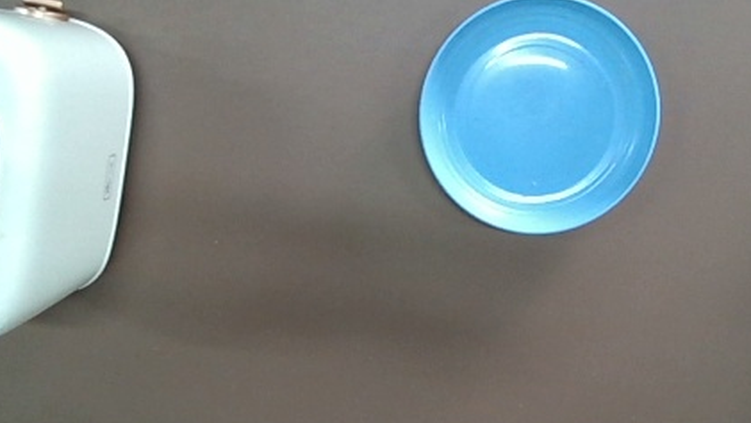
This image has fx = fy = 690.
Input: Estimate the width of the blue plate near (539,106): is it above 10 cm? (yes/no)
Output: Yes.
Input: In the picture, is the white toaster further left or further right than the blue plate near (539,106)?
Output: left
